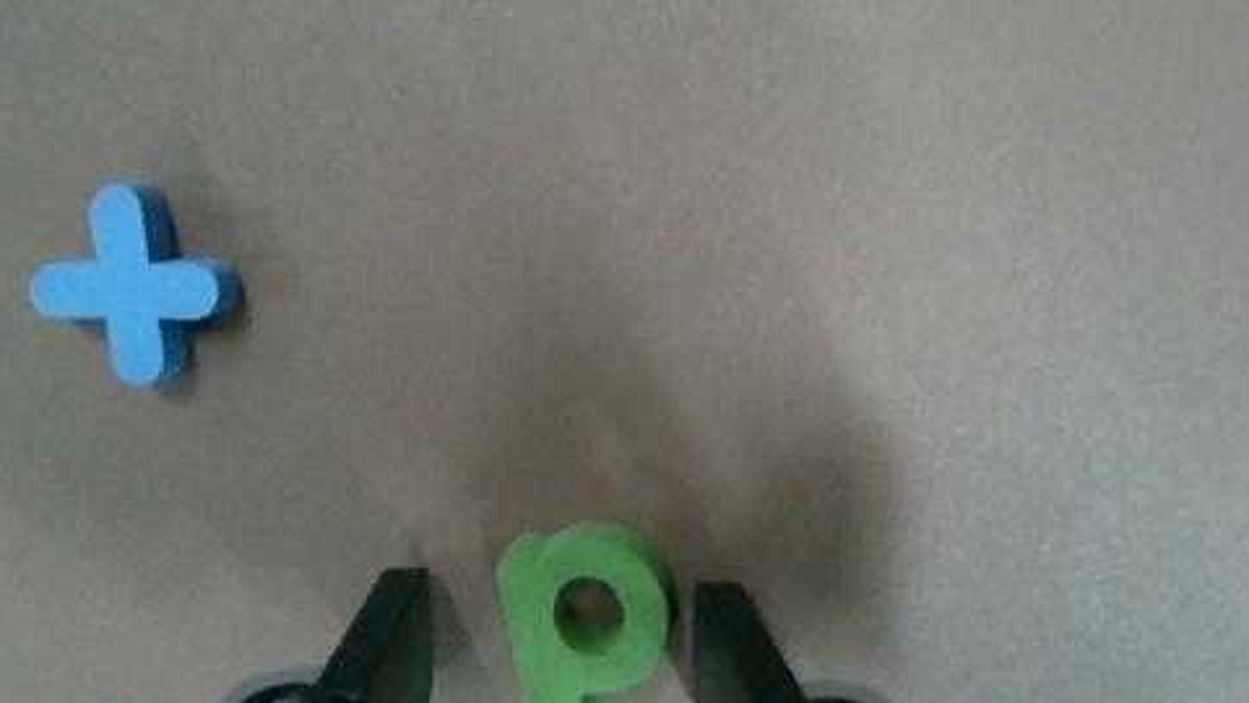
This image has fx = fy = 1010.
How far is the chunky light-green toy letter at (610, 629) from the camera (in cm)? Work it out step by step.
True size ≈ 2.4 cm
Endpoints: (512, 653), (669, 615)
Size in the image = √((669 − 512)² + (653 − 615)²) = 162 px
Distance from the camera = focal length × true size / size in the image = 1010 × 2.4 / 162 = 15.0 cm
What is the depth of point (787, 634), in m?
0.152
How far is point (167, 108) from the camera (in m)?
0.153
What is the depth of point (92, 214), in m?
0.148
